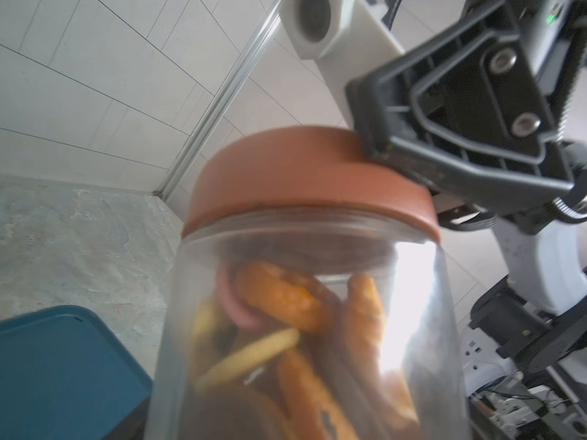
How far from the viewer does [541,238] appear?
0.751 feet

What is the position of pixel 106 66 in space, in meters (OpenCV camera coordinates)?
(-0.340, -0.262, 0.481)

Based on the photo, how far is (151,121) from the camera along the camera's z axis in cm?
61.9

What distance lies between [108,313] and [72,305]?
0.044 metres

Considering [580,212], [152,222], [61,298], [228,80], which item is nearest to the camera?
[580,212]

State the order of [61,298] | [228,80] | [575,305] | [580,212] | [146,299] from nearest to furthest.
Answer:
1. [580,212]
2. [575,305]
3. [61,298]
4. [146,299]
5. [228,80]

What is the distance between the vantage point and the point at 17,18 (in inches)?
14.48

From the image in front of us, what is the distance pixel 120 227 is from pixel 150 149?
0.228 metres

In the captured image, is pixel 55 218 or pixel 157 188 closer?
pixel 55 218

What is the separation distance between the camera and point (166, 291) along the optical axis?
0.477m

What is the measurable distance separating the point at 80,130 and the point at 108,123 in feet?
0.166

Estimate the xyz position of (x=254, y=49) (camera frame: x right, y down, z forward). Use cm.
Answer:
(-10.5, -43.6, 69.9)

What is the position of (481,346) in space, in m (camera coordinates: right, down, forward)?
(0.274, 0.172, 0.336)

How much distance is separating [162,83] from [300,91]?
0.344m

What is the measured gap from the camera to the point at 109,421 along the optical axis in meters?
0.270

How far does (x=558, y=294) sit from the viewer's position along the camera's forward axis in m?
0.271

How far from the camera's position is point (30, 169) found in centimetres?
48.9

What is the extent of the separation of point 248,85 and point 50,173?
505mm

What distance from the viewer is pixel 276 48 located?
722mm

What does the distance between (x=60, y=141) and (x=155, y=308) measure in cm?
35.6

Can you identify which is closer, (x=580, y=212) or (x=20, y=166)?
(x=580, y=212)

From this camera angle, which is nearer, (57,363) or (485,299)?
(57,363)

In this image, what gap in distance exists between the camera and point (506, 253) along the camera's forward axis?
27.2cm
